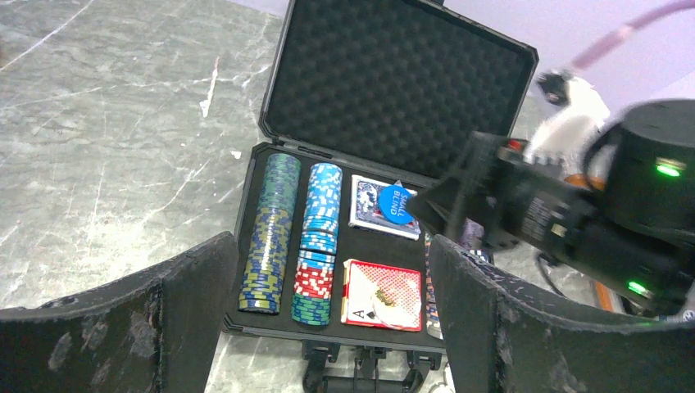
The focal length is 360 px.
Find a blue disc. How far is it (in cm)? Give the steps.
Location: (394, 196)
Edge pixels: (393, 185), (397, 224)
Span in pixels = √((397 - 393)² + (224 - 185)²) = 39 px
Real span ≈ 4.8 cm
Distance = focal length · real span / span in pixels = 360 · 4.8 / 39 = 44.3 cm
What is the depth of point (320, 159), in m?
0.43
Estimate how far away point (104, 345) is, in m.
0.07
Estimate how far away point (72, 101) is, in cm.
39.9
